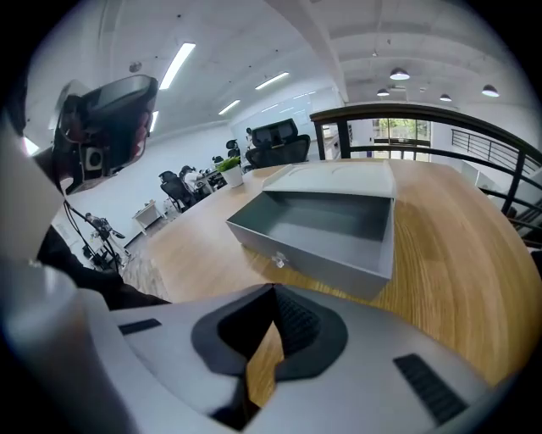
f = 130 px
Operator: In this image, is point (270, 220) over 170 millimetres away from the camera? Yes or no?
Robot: Yes
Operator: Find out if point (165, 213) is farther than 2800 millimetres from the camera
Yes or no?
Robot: Yes
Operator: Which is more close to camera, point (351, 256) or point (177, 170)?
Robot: Point (351, 256)
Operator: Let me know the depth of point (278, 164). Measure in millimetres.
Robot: ~1006 millimetres
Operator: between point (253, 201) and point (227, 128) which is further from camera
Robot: Point (227, 128)
